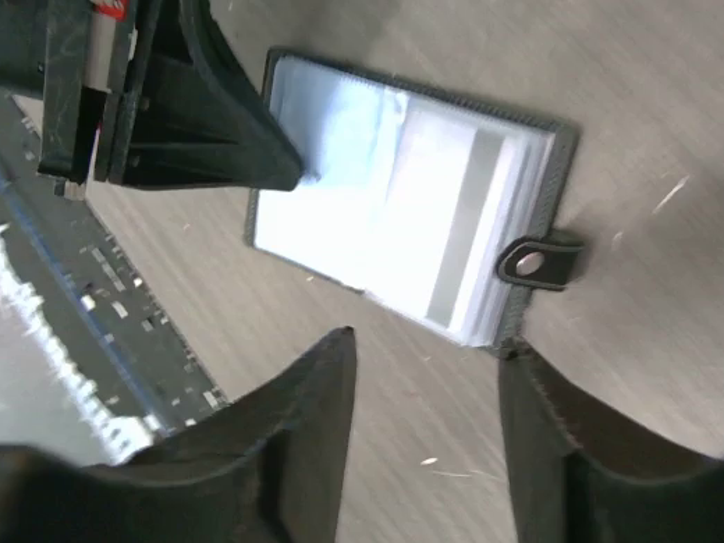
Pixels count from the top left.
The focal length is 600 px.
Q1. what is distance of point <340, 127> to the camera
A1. Roughly 0.279 m.

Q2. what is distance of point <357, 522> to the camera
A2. Roughly 0.334 m.

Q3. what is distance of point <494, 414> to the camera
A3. Roughly 0.272 m.

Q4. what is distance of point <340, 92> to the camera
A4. Roughly 0.277 m.

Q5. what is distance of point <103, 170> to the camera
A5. Roughly 0.248 m.

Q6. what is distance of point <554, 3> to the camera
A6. Roughly 0.224 m.

